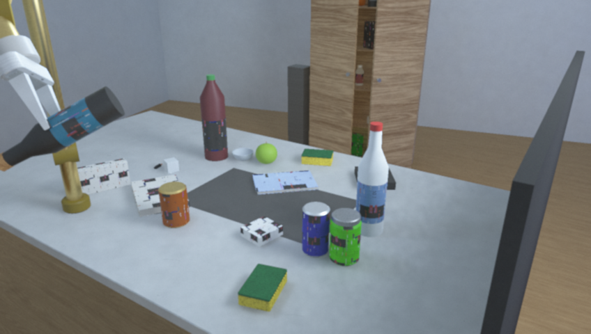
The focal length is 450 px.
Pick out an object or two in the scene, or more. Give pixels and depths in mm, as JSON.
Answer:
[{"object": "book", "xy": [284, 182], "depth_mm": 1467}, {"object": "jar", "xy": [345, 236], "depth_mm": 1024}, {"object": "box", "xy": [104, 176], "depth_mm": 1418}]

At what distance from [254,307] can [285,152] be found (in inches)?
35.01

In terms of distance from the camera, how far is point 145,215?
1.28 m

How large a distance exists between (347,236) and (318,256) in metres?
0.11

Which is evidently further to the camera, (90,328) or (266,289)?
(90,328)

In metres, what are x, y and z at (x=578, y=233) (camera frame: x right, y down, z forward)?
(1.467, 0.346, 2.329)

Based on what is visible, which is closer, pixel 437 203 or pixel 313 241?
pixel 313 241

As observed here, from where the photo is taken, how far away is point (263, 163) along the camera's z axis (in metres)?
1.62

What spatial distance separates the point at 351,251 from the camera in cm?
104.2

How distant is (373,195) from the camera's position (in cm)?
113.3

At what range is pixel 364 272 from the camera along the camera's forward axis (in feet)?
3.42

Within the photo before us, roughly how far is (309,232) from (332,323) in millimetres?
242

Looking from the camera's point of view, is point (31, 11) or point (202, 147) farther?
point (202, 147)

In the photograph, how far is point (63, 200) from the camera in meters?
1.30

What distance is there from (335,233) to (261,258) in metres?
0.20

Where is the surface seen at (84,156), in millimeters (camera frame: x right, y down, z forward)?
(-800, -38, 1703)

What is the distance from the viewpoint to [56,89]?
1.17 m

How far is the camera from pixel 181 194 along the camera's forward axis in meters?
1.19
